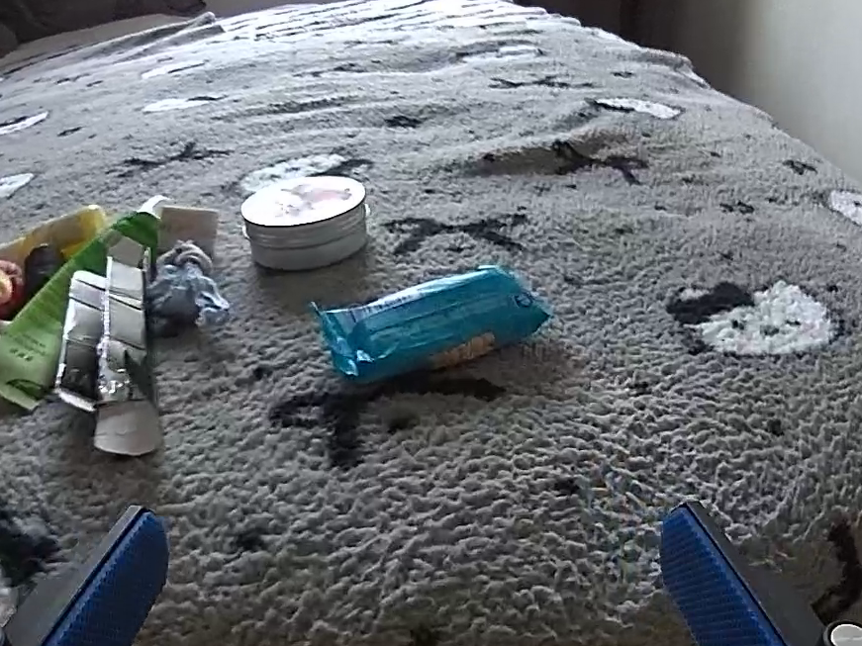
If a hand at the photo's centre reaches for the silver wrapper @ (109, 337), does it go right or left?
Answer:
Left.
If we want the blue packet @ (431, 323) and the silver wrapper @ (109, 337) less likely to touch, which way should the silver wrapper @ (109, 337) be nudged sideways in the picture, right or left?
Answer:
Left.
